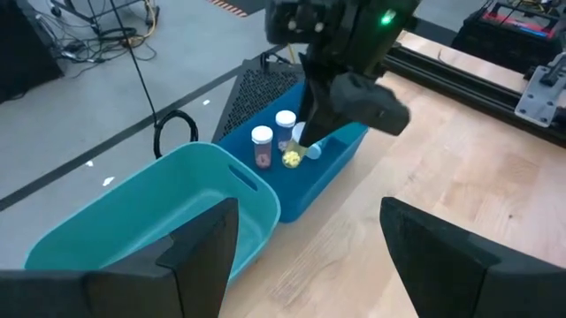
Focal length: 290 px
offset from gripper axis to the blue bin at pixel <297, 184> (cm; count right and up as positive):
(0.6, -10.7)
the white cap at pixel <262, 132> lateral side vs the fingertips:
left
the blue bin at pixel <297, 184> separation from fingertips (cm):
28.2
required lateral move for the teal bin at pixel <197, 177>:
left
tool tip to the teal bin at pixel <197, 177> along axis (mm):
230
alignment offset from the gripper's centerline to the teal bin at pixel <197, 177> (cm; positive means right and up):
(-11.9, -8.4)
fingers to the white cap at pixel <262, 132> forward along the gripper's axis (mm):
254
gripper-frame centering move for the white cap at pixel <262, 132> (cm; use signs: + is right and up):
(-4.0, -3.4)
